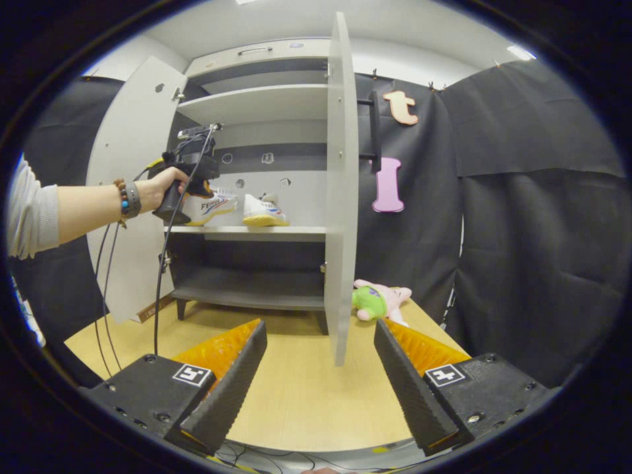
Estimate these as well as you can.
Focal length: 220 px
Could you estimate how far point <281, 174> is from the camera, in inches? 28.5 inches
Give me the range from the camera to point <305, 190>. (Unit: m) 0.732 meters
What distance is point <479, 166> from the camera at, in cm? 75.3 centimeters
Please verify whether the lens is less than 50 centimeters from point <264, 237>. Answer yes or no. No
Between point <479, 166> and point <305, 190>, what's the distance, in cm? 87.6 centimeters
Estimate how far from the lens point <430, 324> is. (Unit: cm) 61.1 centimeters
